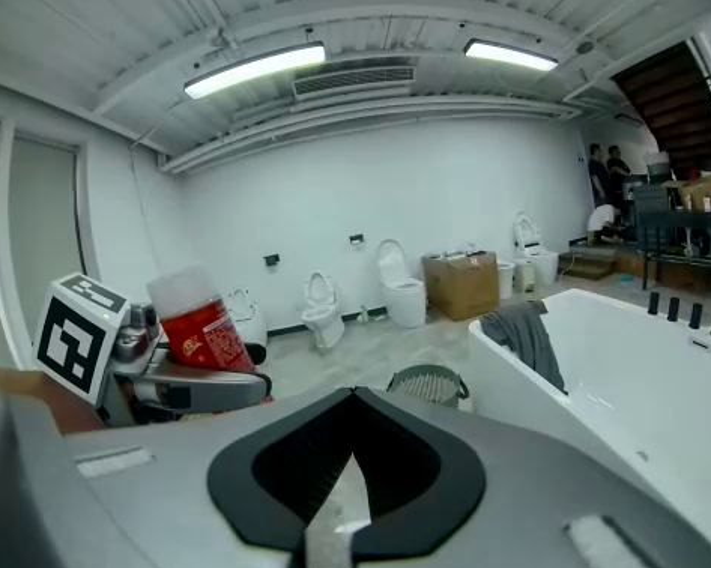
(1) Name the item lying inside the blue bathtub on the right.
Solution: The bathtub is white, not blue, and a grey cloth hangs over its edge.
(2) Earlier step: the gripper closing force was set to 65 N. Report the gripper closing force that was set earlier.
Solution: 65 N
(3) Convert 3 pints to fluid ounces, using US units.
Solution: 48 fluid ounces
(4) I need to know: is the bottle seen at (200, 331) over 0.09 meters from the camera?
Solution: yep
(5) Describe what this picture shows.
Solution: A wide-angle view from a gripper shows a white-walled room with several toilets along the wall, a cardboard box, a white bathtub with a grey cloth over its edge, and a red container with a whitish top on the left.
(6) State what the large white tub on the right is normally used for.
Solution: Bathing
